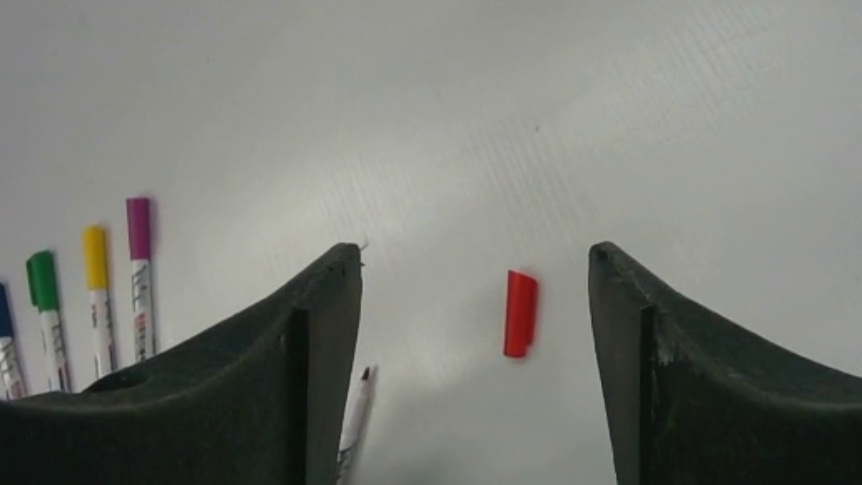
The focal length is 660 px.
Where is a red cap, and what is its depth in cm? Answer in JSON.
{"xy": [518, 313], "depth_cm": 31.9}
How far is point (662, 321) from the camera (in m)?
0.097
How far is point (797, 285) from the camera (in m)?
0.284
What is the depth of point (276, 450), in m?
0.087
